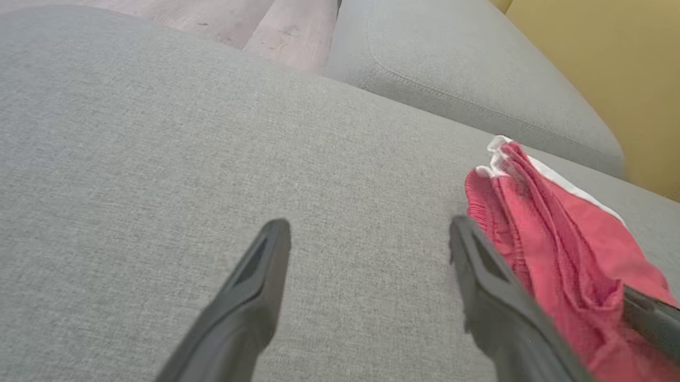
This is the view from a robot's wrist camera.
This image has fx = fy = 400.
[request] what is distance between the spot at pixel (484, 66) and the garment near (573, 260)
[reply] ~57.9 cm.
[request] what is distance between the spot at pixel (426, 211) and the spot at pixel (133, 167)
[reply] ~19.0 cm.
[request] what is distance between the spot at pixel (2, 68) and the spot at pixel (252, 324)
[reply] ~32.1 cm.
[request] what is distance between the spot at pixel (21, 54) and the spot at pixel (359, 234)
[reply] ~28.4 cm.
[request] Of the spot at pixel (484, 66) and the garment near (573, 260), which has the smaller depth?
[reply] The garment near (573, 260).
